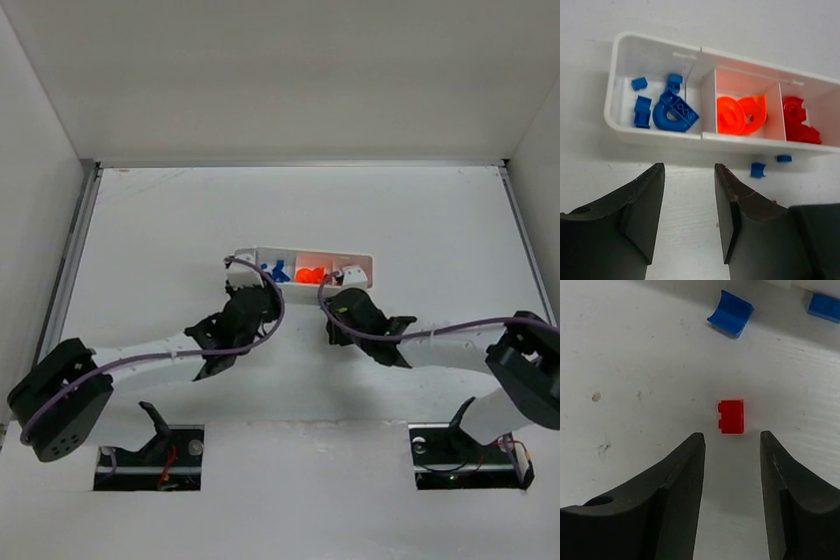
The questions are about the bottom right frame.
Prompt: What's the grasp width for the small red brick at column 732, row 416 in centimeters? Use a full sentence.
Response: To grasp the small red brick at column 732, row 416, the gripper must open about 1.2 cm.

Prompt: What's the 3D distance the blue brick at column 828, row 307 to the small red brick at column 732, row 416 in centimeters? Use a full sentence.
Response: The distance separating the blue brick at column 828, row 307 and the small red brick at column 732, row 416 is roughly 6.6 cm.

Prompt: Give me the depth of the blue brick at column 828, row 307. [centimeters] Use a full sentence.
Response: Looking through the camera, the blue brick at column 828, row 307 is about 14.1 cm away.

